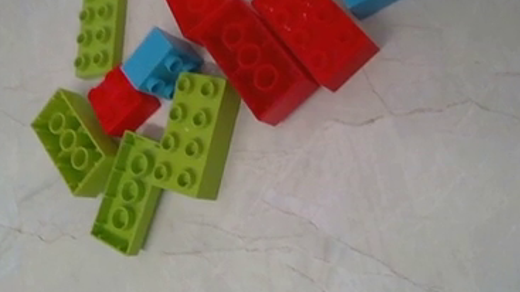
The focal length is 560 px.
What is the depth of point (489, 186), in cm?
23.5
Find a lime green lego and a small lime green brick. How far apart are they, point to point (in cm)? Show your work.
Lime green lego: at (131, 199), depth ~ 31.8 cm
Small lime green brick: at (74, 139), depth ~ 33.2 cm
Offset in the image plane ~ 4.9 cm
Depth offset = 33.2 - 31.8 = 1.4 cm
Distance = sqrt(offset in the image plane**2 + depth offset**2) = sqrt(4.9**2 + 1.4**2) = 5.1 cm
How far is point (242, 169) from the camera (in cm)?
29.5
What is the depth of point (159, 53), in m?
0.303
